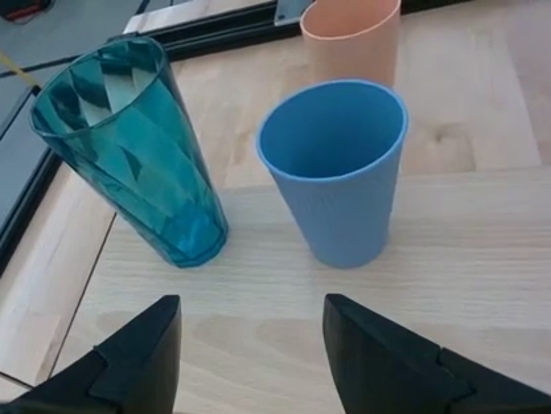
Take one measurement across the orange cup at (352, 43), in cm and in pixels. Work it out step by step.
Real span ~ 7.1 cm
Edges: (305, 43), (397, 43)
Span in pixels = 397 - 305 = 92 px
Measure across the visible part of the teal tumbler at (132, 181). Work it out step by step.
Real span ~ 14.6 cm
Edges: (86, 56), (159, 253)
Span in pixels = sqrt((159 - 86)**2 + (253 - 56)**2) = 210 px
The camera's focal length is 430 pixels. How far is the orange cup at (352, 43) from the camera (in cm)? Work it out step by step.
Depth = focal length * real span / span in pixels = 430 * 7.1 / 92 = 33.2 cm
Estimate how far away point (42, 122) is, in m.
0.26
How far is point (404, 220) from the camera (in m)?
0.31
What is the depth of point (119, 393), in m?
0.06
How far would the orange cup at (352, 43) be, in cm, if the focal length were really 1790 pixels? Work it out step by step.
Depth = focal length * real span / span in pixels = 1790 * 7.1 / 92 = 138.1 cm
